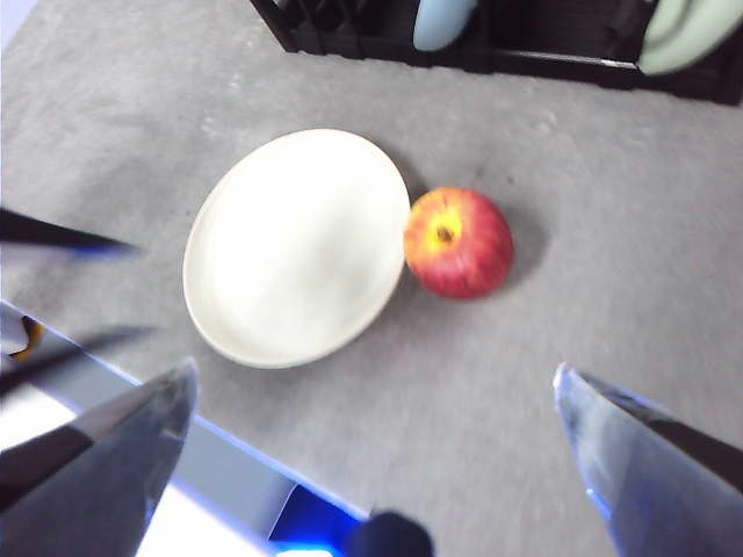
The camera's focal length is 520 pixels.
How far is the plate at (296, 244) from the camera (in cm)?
44.2
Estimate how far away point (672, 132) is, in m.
0.362
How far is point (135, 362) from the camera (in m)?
0.458
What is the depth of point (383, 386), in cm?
37.1
